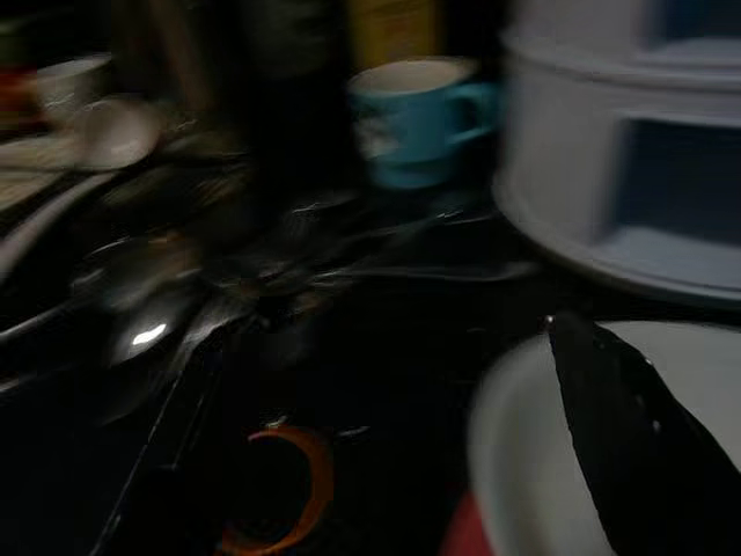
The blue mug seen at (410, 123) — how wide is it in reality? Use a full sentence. To fit around the blue mug seen at (410, 123), the fingers should spread 11.0 centimeters.
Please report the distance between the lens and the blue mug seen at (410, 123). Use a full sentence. The blue mug seen at (410, 123) lies at roughly 34.7 centimeters from the camera.
